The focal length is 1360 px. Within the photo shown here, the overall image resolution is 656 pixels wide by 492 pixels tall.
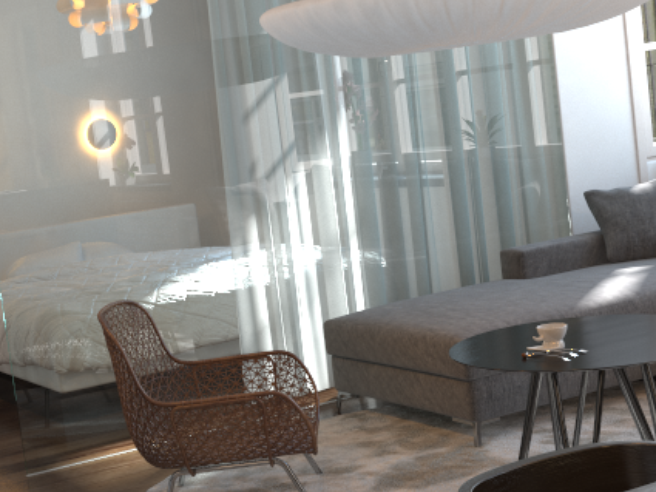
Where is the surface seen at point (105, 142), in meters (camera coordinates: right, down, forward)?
(-0.89, -0.42, 5.43)

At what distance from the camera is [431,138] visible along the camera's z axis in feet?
20.6

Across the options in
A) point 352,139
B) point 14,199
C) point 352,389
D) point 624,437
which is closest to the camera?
point 624,437

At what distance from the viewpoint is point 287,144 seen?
5872 mm

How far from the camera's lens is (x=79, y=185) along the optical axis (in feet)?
17.6

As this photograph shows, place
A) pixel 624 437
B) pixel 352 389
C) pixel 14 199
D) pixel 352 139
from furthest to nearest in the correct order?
pixel 352 139, pixel 352 389, pixel 14 199, pixel 624 437

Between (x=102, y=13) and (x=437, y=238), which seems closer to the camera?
(x=102, y=13)

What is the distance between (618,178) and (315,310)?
5.97ft

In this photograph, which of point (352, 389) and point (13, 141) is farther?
point (352, 389)

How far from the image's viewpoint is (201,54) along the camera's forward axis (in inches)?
222

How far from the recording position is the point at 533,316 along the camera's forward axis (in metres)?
5.17

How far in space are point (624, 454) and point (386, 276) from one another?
3761mm

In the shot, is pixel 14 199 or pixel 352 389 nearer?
pixel 14 199

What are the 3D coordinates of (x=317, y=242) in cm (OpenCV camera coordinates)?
(-5, -1, 596)

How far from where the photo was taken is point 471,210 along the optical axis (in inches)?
252

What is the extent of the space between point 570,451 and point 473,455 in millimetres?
2515

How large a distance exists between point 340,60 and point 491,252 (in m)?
1.19

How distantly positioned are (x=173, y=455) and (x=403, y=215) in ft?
7.23

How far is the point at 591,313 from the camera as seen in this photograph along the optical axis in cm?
527

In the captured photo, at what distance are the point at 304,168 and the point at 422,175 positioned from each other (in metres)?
0.62

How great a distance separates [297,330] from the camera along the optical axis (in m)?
5.92

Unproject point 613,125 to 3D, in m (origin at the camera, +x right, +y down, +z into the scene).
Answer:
(1.38, -0.59, 6.83)

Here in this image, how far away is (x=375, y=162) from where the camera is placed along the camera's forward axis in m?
6.11
